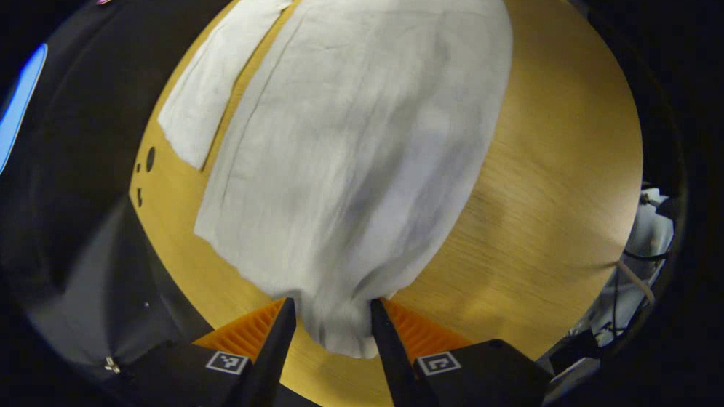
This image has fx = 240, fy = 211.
| camera-to-spot at (174, 190) distance | 26.4 centimetres. |
| more distant of the spot at (161, 317) / the spot at (283, 94) | The spot at (161, 317). |
| the spot at (162, 105) distance to camera | 30.3 centimetres. |
| lens-to-spot at (476, 199) distance | 12.1 centimetres. |
| which nearer the spot at (234, 134) vs the spot at (139, 216) | The spot at (234, 134). |
| point-to-point distance the spot at (283, 94)–the spot at (162, 105) | 38.1 centimetres. |
